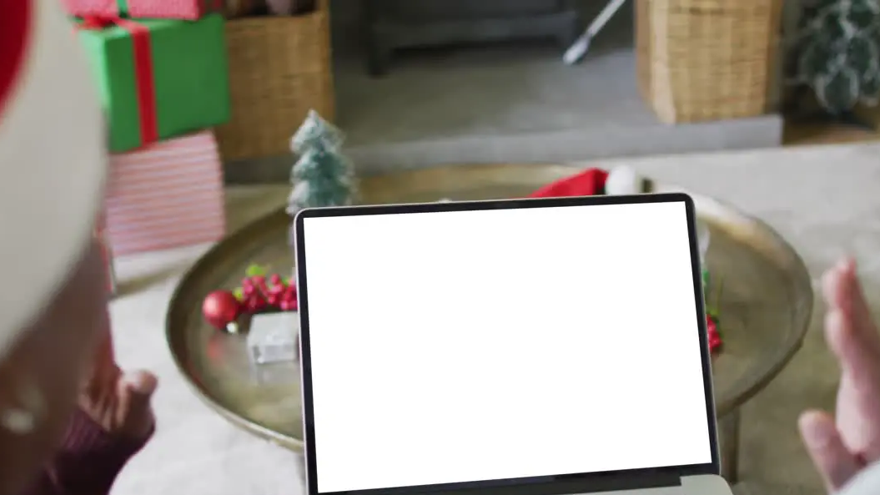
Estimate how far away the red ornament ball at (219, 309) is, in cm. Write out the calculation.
Edge pixels: (221, 289), (221, 329)
Real size ≈ 6.2 cm
Size in the image = 329 - 289 = 40 px
Focal length ≈ 1050 px
Depth = focal length · real size / size in the image = 1050 · 6.2 / 40 = 162.8 cm
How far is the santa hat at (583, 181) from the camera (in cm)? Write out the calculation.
Edge pixels: (531, 193), (651, 189)
Real size ≈ 19.9 cm
Size in the image = √((651 - 531)² + (193 - 189)²) = 120 px
Depth = focal length · real size / size in the image = 1050 · 19.9 / 120 = 174.1 cm
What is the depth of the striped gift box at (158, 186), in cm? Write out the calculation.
Edge pixels: (165, 140), (165, 249)
Real size ≈ 26.7 cm
Size in the image = 249 - 140 = 109 px
Depth = focal length · real size / size in the image = 1050 · 26.7 / 109 = 257.2 cm
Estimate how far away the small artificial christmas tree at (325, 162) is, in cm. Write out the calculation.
Edge pixels: (312, 109), (307, 208)
Real size ≈ 17.5 cm
Size in the image = √((312 - 307)² + (208 - 109)²) = 99 px
Depth = focal length · real size / size in the image = 1050 · 17.5 / 99 = 185.6 cm
